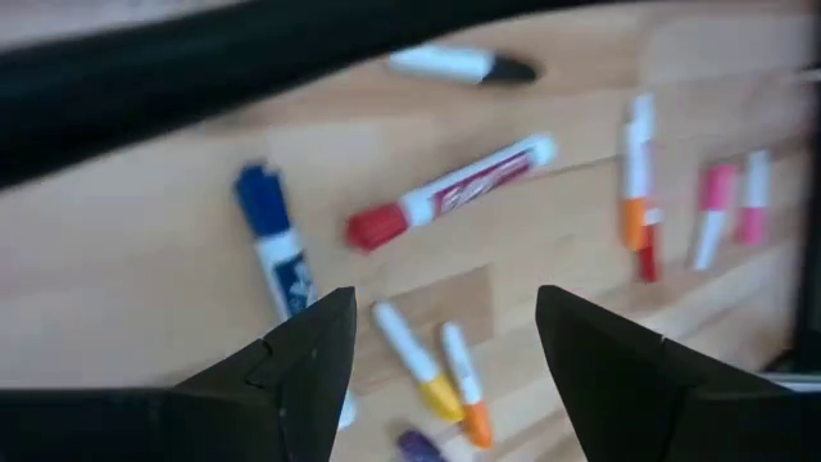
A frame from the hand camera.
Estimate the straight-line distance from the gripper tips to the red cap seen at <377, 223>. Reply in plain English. 3.2 in.
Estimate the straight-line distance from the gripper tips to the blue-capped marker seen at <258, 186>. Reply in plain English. 3.6 in.
